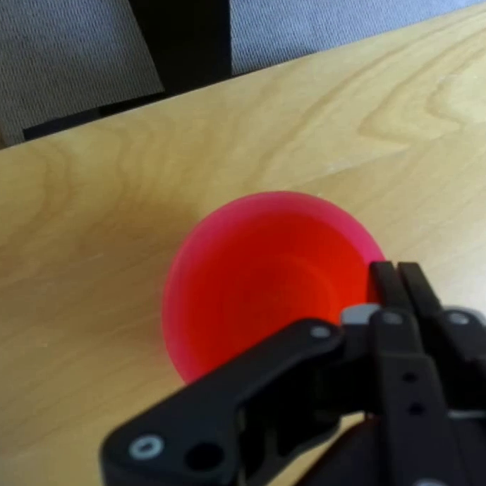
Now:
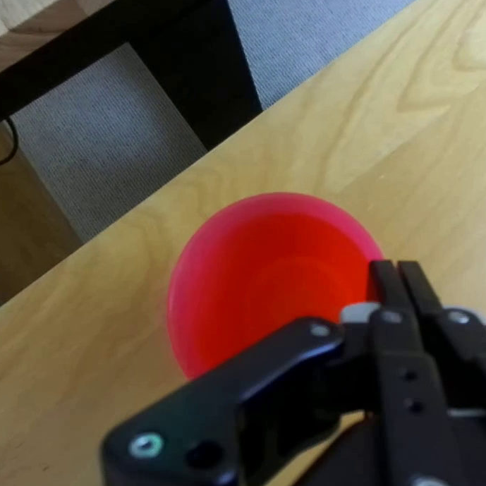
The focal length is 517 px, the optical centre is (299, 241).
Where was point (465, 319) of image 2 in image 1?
on the gripper
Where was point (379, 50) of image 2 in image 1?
[361, 62]
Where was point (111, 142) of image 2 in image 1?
[64, 31]
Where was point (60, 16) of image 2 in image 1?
out of view
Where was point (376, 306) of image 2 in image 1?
on the gripper
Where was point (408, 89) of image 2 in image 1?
[375, 113]
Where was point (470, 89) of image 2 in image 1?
[434, 136]
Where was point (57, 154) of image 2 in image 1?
out of view
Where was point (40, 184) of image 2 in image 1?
out of view
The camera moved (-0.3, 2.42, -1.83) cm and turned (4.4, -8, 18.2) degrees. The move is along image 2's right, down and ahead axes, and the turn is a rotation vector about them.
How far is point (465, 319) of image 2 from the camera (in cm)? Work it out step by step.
Same point in image 1: it moves with the camera, so can't triangulate
Estimated depth: about 12.7 cm
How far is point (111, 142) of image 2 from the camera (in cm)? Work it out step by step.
Same point in image 1: (64, 31)
Lens distortion: small
Corrected for the turn = (64, 31) rotated by (-4.4, 8, -18.2) degrees = (107, 151)
Disparity in y = 151 - 142 = 9 px, too small to triangulate
Estimated depth: about 114.9 cm
